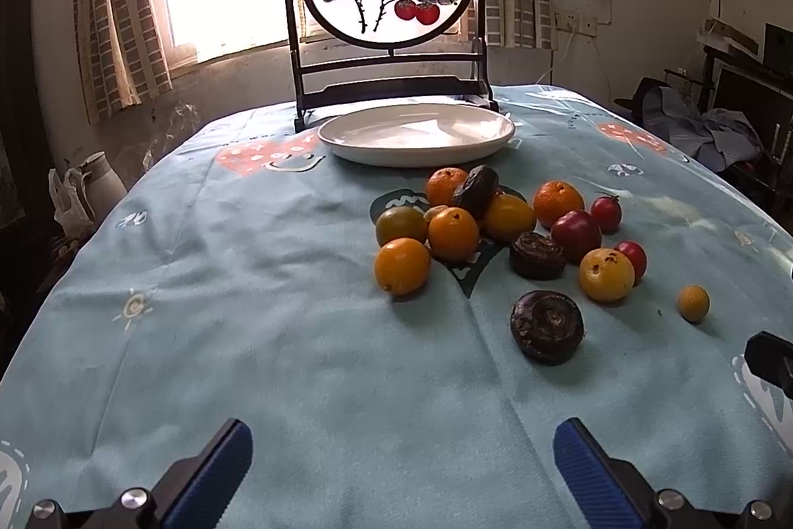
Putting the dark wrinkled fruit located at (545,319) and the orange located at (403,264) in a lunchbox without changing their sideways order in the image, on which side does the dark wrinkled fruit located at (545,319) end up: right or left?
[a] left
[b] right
b
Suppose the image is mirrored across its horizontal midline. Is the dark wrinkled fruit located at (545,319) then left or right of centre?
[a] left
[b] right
b
